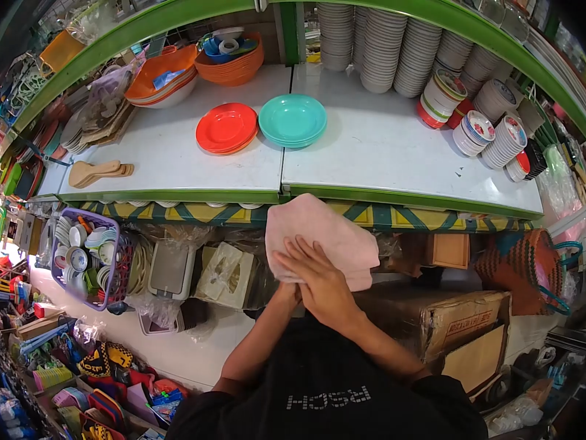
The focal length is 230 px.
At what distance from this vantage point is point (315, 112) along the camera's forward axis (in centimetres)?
44.1

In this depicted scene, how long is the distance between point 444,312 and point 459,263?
1.081 ft

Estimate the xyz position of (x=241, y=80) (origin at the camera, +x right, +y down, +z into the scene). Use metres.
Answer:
(-0.134, -0.375, 0.509)

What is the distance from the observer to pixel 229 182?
0.455 metres

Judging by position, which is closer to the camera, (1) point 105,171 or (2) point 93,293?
(1) point 105,171

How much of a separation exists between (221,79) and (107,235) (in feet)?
2.022

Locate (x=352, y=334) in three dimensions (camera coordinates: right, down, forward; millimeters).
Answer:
(95, 177, 311)

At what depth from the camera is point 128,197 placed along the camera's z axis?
1.769 feet

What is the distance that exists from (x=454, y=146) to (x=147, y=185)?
2.606 ft

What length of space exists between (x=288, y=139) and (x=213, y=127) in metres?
0.175

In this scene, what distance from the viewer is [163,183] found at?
45.9cm

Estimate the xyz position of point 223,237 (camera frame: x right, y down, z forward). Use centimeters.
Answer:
(-26.8, 6.8, 83.6)

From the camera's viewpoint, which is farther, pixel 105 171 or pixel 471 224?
pixel 471 224

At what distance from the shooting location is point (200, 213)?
57.6 cm

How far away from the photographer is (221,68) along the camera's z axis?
468mm

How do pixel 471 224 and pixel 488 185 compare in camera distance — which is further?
pixel 471 224

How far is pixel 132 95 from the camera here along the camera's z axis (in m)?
0.445

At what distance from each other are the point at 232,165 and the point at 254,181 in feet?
0.220

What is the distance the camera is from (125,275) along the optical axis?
0.615 meters

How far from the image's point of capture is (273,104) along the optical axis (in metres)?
0.443

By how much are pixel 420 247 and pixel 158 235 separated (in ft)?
3.463
